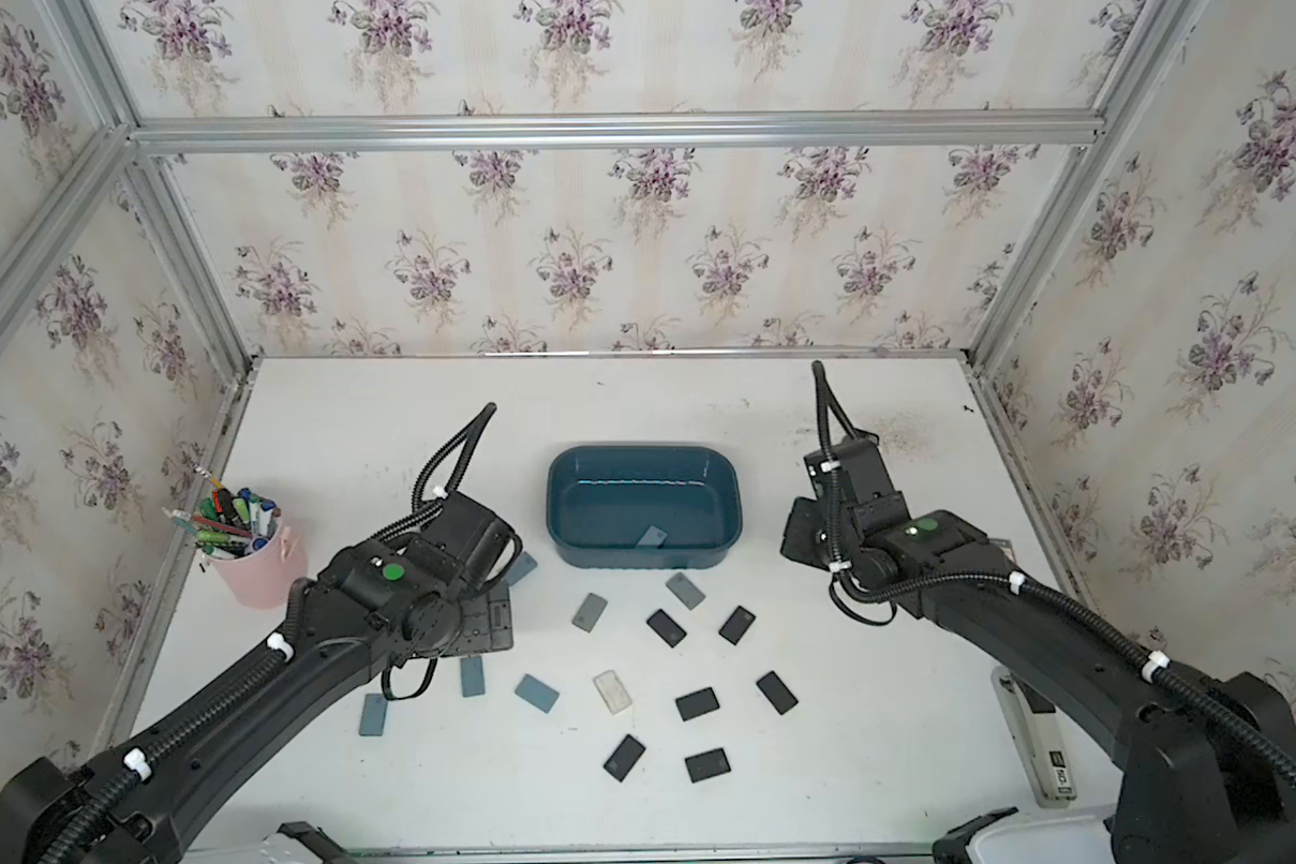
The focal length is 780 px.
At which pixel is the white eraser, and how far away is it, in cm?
(608, 684), 88.5 cm
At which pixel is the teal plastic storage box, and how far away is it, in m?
(600, 500), 1.034 m
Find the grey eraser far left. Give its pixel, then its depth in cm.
(374, 708), 86.6 cm
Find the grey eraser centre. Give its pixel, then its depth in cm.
(590, 609), 94.8 cm
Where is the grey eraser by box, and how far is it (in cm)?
(684, 591), 96.4 cm
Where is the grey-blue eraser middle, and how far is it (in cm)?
(538, 695), 88.1 cm
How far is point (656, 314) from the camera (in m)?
1.213
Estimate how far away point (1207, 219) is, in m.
0.849
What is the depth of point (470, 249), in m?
1.116
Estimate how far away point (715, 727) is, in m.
0.864
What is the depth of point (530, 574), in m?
0.977
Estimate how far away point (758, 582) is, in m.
0.973
